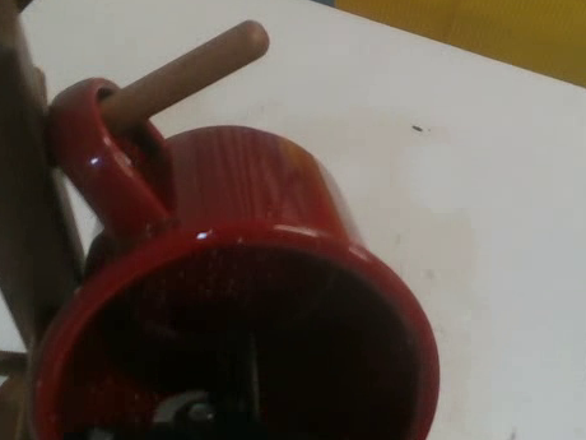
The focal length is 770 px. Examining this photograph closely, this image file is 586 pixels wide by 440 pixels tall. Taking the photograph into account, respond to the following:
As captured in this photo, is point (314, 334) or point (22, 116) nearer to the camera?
point (22, 116)

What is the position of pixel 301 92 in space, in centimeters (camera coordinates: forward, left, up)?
(58.4, -0.6, 9.7)

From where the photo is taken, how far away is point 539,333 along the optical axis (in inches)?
18.94

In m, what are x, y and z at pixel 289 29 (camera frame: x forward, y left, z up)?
(0.622, 0.003, 0.154)

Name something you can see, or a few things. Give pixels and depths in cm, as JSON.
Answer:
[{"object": "red mug", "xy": [264, 286], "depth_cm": 23.6}, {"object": "round peg", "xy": [192, 66], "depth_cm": 17.9}]

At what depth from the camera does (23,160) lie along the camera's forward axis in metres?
0.183

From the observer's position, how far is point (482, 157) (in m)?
0.559

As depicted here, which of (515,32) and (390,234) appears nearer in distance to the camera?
(390,234)

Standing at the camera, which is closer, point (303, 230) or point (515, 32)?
point (303, 230)

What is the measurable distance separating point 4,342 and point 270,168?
0.309 m

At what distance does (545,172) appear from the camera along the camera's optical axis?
0.555m

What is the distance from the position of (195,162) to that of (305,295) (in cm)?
5.8

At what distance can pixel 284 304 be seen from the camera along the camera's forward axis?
0.240 m

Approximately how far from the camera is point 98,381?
215 mm

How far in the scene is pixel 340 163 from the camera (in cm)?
54.7

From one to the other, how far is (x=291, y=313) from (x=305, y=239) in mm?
72

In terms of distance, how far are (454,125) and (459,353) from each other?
0.186 meters

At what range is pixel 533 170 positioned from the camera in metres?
0.556
